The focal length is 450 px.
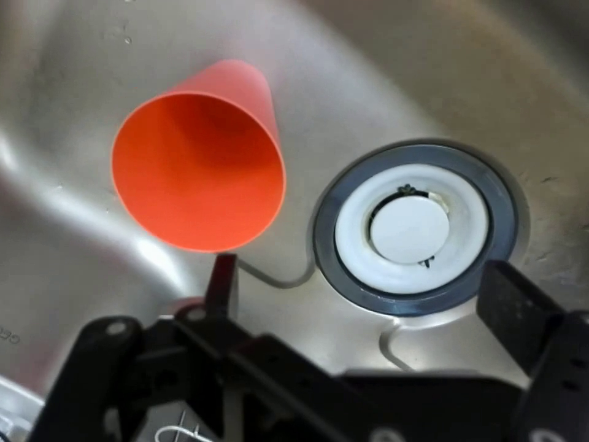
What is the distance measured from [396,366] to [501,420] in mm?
445

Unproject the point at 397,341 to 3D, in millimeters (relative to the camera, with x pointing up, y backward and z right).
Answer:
(-130, -491, 111)

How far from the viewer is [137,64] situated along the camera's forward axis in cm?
34.7

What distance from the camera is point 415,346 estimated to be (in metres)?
0.493

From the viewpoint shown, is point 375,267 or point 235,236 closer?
point 235,236

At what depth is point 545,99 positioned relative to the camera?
351 mm

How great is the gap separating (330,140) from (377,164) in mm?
50

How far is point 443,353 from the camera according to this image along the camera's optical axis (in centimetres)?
49.5

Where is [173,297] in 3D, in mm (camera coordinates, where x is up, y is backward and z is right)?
(-75, -435, -118)

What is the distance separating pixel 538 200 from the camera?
0.399 m

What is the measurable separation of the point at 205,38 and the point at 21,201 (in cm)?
21.1

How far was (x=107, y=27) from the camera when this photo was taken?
0.334 m

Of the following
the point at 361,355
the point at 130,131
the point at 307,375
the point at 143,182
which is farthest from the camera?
the point at 361,355

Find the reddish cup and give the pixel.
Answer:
[195, 174]

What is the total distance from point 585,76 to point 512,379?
12.91 inches

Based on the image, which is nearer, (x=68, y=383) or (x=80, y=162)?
(x=68, y=383)

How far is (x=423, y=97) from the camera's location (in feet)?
1.169

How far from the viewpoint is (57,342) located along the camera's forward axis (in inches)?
12.69
